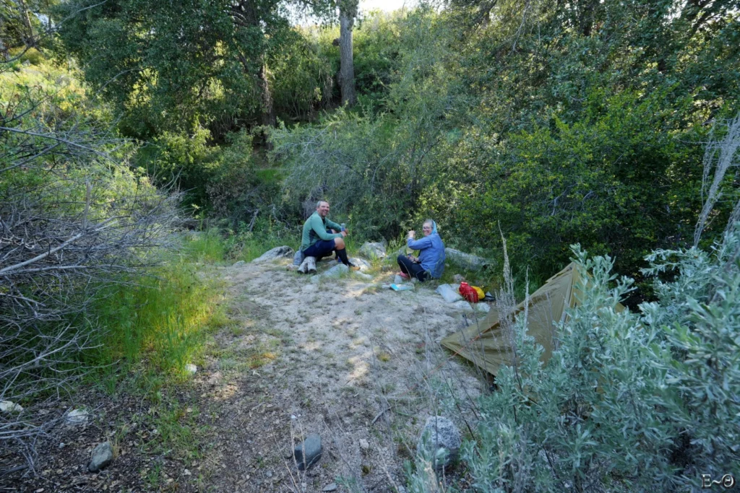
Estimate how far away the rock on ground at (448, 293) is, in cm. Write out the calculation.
Endpoints: (440, 284), (458, 301)
Actual size ≈ 32.1 cm
Size in pixels = sqrt((458 - 440)^2 + (301 - 284)^2) = 25 px
Focal length ≈ 400 px
Depth = focal length * actual size / size in pixels = 400 * 32.1 / 25 = 513.6 cm
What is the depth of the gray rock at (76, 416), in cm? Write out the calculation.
Endpoints: (66, 416), (88, 416)
Actual size ≈ 16.2 cm
Size in pixels = 88 - 66 = 22 px
Depth = focal length * actual size / size in pixels = 400 * 16.2 / 22 = 294.5 cm
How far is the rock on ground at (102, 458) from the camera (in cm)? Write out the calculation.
Endpoints: (99, 443), (99, 469)
Actual size ≈ 17.7 cm
Size in pixels = 469 - 443 = 26 px
Depth = focal length * actual size / size in pixels = 400 * 17.7 / 26 = 272.3 cm
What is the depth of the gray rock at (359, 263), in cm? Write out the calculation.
Endpoints: (349, 258), (370, 268)
Actual size ≈ 38.9 cm
Size in pixels = sqrt((370 - 349)^2 + (268 - 258)^2) = 23 px
Depth = focal length * actual size / size in pixels = 400 * 38.9 / 23 = 676.5 cm
